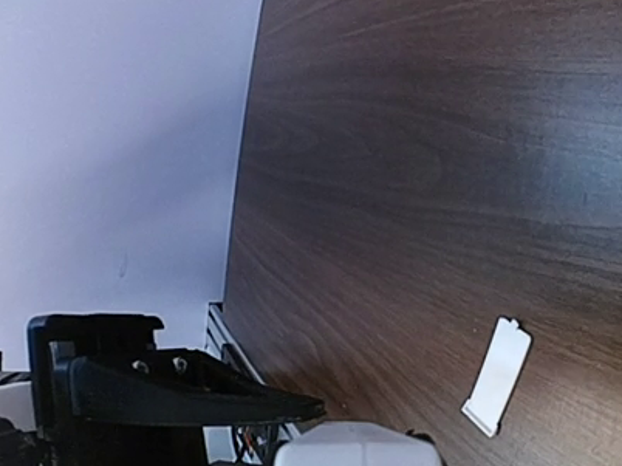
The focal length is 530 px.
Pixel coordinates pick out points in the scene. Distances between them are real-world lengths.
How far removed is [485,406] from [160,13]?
658mm

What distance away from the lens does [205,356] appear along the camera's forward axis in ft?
0.661

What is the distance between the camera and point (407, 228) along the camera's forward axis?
342mm

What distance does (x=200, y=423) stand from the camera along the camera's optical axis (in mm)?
149

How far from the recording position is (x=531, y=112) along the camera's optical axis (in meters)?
0.243

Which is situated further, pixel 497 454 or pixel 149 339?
pixel 497 454

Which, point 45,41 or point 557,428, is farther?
point 45,41

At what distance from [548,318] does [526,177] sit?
71 mm

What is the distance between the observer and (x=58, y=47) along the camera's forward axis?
63.5 cm

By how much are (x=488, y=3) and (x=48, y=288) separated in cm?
68.3

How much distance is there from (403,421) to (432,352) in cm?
6.0

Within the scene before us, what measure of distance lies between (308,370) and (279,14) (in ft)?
1.366

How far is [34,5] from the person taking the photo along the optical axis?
0.609 metres

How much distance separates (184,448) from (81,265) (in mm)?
594

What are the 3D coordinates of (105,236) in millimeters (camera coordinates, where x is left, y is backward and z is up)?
(295, -720, -9)

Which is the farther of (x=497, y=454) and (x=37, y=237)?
(x=37, y=237)

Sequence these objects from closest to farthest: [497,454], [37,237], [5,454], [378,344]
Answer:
1. [5,454]
2. [497,454]
3. [378,344]
4. [37,237]

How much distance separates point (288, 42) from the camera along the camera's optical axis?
0.565 m

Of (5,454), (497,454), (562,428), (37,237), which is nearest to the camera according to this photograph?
(5,454)

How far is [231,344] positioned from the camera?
69.9 cm

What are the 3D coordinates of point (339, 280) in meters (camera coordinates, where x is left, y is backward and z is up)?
(-0.023, -0.424, -0.039)

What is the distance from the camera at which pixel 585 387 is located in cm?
20.8

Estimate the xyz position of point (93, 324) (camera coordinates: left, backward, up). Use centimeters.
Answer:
(8.4, -19.0, -3.6)
